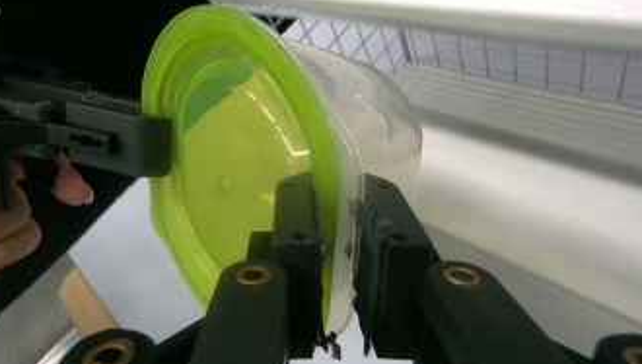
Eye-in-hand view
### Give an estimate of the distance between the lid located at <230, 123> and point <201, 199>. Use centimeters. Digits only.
3.8

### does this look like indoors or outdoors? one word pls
Indoors

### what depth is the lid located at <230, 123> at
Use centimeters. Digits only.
13.6

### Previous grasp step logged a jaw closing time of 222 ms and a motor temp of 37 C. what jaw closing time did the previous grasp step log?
The previous grasp step logged a jaw closing time of 222 ms.

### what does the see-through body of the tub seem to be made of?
Clear plastic

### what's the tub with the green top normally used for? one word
Storage

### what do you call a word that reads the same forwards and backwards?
A word that reads the same both ways is called a palindrome.

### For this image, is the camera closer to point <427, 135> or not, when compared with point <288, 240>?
No.

